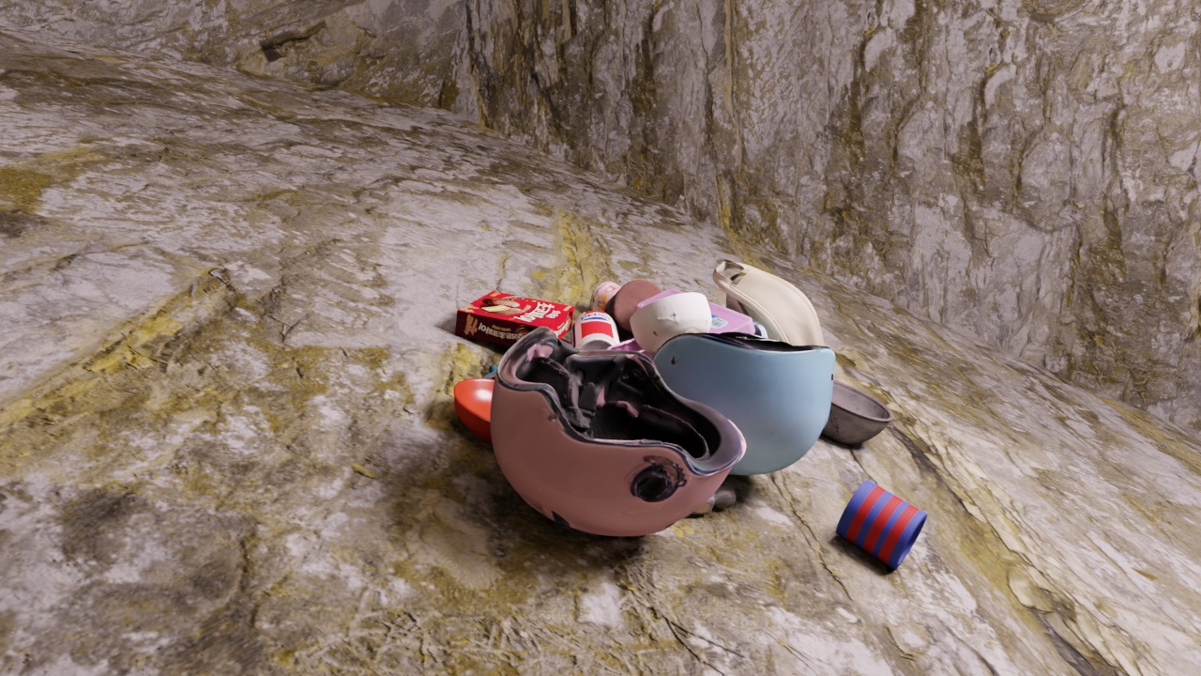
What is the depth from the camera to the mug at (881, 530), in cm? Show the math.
Opposite edges: (846, 505), (913, 545)
Actual size across the view ≈ 9.2 cm
Size in pixels = sqrt((913 - 846)^2 + (545 - 505)^2) = 78 px
Focal length ≈ 860 px
Distance from the camera = focal length * actual size / size in pixels = 860 * 9.2 / 78 = 101.4 cm
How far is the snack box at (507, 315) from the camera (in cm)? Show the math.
Opposite edges: (456, 311), (569, 331)
Actual size across the view ≈ 16.8 cm
Size in pixels = sqrt((569 - 456)^2 + (331 - 311)^2) = 115 px
Distance from the camera = focal length * actual size / size in pixels = 860 * 16.8 / 115 = 125.6 cm
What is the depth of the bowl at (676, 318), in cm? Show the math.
Opposite edges: (632, 332), (708, 303)
Actual size across the view ≈ 10.5 cm
Size in pixels = sqrt((708 - 632)^2 + (332 - 303)^2) = 81 px
Distance from the camera = focal length * actual size / size in pixels = 860 * 10.5 / 81 = 111.5 cm
